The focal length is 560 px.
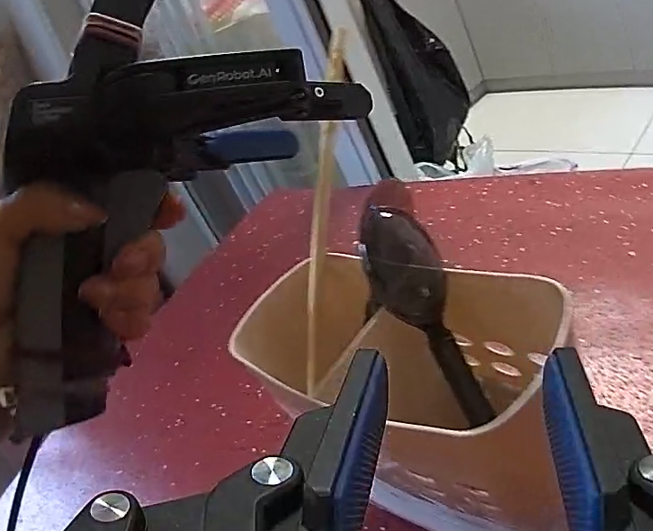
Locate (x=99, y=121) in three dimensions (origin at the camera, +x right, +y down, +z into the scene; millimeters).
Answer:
(-89, -52, 194)

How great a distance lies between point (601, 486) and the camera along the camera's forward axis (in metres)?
0.07

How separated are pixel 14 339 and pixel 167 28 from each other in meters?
0.80

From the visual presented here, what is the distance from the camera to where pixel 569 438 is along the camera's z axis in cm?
8.6

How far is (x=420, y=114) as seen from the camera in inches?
38.01

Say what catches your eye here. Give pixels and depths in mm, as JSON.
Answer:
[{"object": "holder", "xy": [478, 477], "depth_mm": 185}]

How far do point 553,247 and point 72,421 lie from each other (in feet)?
1.19

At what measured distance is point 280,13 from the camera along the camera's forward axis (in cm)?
60.7

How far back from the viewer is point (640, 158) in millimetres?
1371

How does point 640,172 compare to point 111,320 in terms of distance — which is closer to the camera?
point 111,320

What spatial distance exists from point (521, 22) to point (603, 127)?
1.913 ft

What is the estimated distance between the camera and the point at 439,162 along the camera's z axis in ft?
3.24

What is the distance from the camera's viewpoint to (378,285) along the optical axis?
9.62 inches

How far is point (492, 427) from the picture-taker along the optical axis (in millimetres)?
159

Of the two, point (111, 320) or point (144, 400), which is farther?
point (144, 400)

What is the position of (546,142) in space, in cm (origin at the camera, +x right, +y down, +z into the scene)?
(71.2, -40.4, 168.2)

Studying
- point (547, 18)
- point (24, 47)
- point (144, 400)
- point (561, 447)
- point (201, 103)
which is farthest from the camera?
point (547, 18)
